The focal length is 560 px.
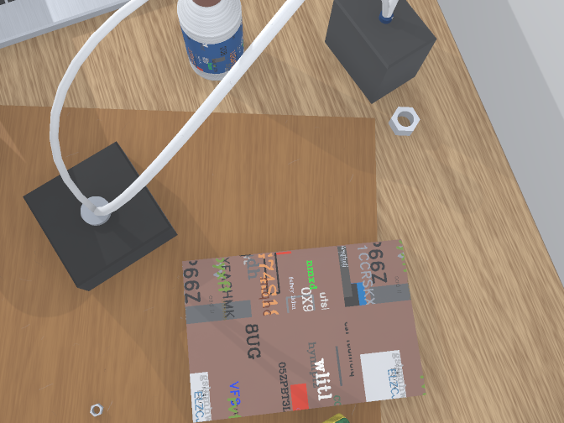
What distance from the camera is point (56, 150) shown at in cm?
39.1

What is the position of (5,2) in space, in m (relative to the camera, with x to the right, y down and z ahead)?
(-0.285, -0.215, 0.578)

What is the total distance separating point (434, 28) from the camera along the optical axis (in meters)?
0.604

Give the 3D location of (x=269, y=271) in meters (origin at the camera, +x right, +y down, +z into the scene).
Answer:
(-0.011, 0.056, 0.523)

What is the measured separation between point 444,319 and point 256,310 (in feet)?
0.590

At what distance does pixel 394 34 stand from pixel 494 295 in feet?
0.868

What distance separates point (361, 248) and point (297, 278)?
0.068 meters

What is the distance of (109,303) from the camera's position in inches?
20.54

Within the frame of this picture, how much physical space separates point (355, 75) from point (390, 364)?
28.6 centimetres

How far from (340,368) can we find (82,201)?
0.882 ft

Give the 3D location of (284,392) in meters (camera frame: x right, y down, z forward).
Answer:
(0.002, 0.161, 0.498)

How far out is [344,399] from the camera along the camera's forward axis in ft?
1.637

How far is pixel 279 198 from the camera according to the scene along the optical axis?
0.551 m

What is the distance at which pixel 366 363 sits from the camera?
0.507m

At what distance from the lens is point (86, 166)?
511 millimetres

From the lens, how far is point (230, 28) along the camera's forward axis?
0.499 m

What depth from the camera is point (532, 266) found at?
54.8 centimetres

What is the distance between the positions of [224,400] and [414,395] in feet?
0.557
